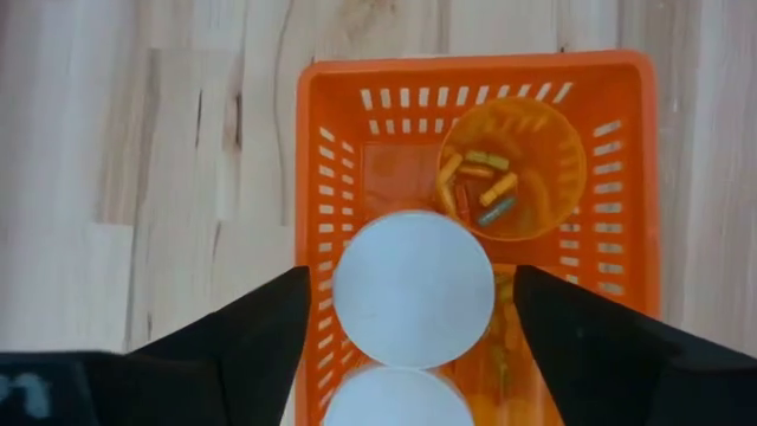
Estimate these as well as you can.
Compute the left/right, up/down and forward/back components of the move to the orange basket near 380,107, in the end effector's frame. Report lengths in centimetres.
left 1.1 cm, up 4.5 cm, forward 5.2 cm
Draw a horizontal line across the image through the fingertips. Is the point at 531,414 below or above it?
below
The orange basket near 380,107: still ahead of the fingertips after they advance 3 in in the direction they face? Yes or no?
no
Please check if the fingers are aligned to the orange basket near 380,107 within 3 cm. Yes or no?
no
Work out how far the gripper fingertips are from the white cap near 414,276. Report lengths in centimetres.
~0.6 cm
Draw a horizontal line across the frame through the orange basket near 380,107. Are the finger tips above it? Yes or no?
no
